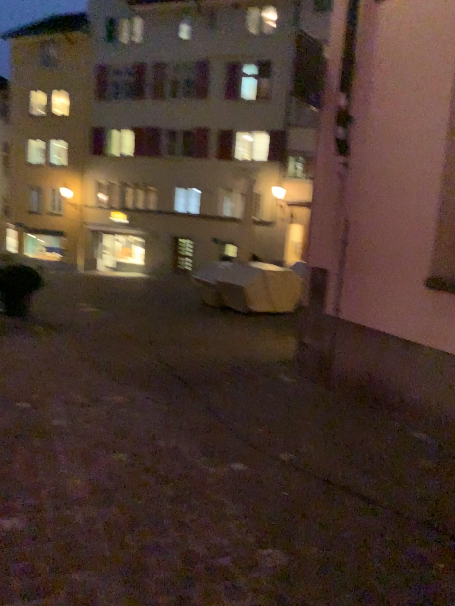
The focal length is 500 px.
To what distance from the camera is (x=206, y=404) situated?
3.99 m

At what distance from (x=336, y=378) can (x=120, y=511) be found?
2422 millimetres

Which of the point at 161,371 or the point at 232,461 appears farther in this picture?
the point at 161,371

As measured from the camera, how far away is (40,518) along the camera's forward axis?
225 cm

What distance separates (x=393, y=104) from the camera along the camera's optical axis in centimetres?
379

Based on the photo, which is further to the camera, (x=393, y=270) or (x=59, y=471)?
(x=393, y=270)

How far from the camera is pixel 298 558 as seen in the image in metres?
2.05

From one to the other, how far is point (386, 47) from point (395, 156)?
918 mm

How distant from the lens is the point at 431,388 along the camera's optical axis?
3637mm

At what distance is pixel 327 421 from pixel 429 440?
2.28ft

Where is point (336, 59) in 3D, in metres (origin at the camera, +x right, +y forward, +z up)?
(0.91, 4.14, 1.96)

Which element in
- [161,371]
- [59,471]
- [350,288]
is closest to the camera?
[59,471]

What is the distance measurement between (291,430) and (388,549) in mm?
1377

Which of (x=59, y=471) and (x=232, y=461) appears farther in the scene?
(x=232, y=461)

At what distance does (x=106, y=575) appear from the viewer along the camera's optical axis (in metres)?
1.88

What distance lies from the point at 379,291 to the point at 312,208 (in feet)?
3.19

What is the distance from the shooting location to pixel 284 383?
455 centimetres

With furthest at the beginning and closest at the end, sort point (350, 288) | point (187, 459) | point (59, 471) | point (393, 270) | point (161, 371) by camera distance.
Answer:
1. point (161, 371)
2. point (350, 288)
3. point (393, 270)
4. point (187, 459)
5. point (59, 471)

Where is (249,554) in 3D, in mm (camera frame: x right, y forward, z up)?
(91, 2061, -1057)

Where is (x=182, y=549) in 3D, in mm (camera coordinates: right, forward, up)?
(-182, 2074, -1045)

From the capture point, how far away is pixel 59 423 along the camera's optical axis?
3.39 metres

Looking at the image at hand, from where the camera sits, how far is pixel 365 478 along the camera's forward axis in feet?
9.07

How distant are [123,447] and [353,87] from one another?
3.35 metres
